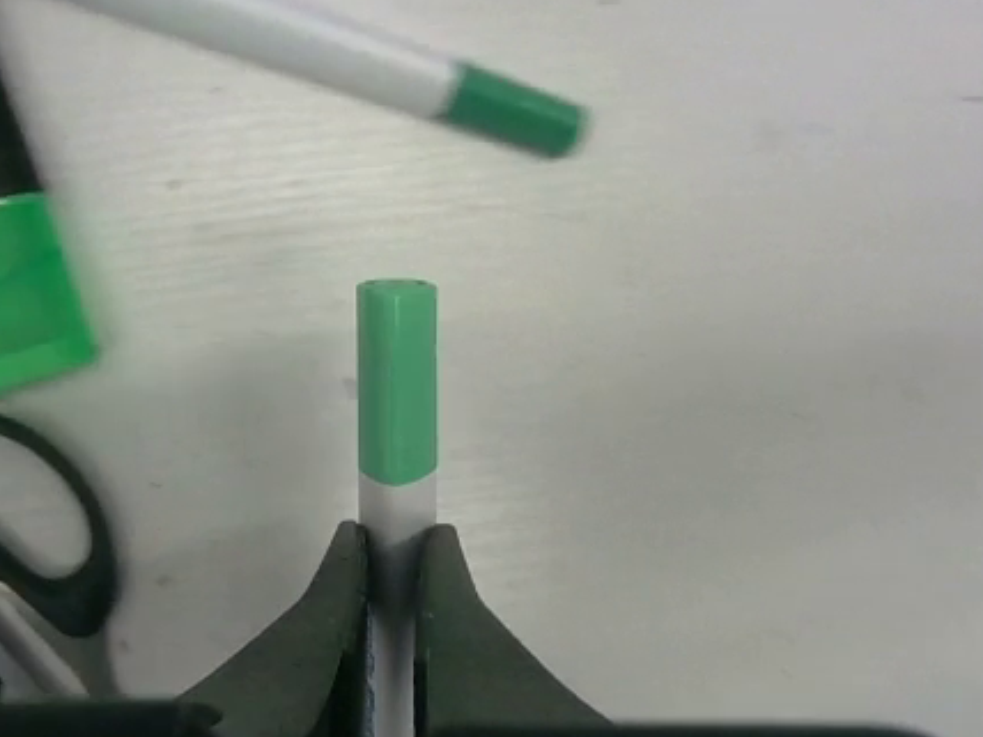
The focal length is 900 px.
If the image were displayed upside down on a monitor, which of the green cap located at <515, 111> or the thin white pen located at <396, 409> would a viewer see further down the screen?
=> the green cap
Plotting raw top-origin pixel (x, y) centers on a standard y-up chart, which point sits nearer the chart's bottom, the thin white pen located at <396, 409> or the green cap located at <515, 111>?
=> the green cap
